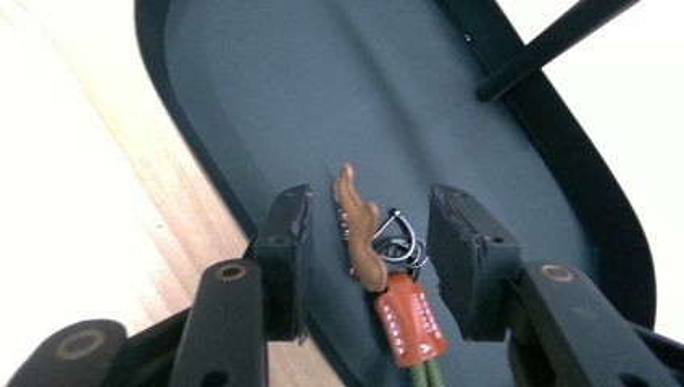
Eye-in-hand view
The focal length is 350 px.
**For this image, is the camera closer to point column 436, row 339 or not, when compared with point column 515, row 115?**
yes

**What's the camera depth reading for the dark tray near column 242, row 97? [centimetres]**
18.0 centimetres

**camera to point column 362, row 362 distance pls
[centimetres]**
17.2 centimetres

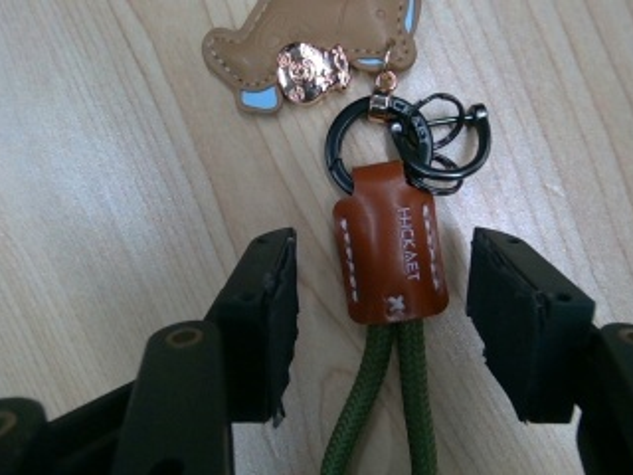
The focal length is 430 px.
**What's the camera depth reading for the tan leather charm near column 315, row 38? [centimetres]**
11.0 centimetres

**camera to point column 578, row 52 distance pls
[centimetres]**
10.9 centimetres

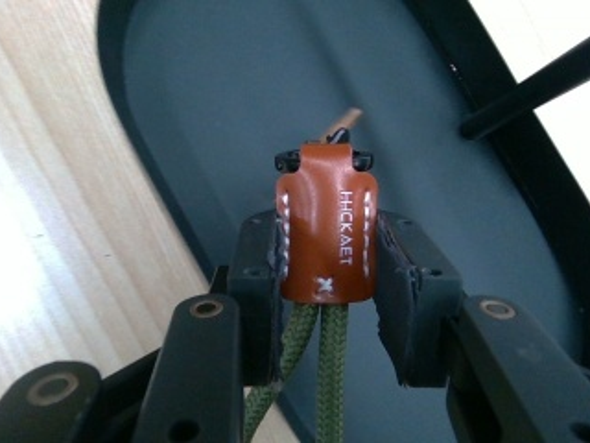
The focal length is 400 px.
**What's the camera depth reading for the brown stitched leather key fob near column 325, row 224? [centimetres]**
9.0 centimetres

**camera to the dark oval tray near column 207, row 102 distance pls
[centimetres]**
19.0 centimetres

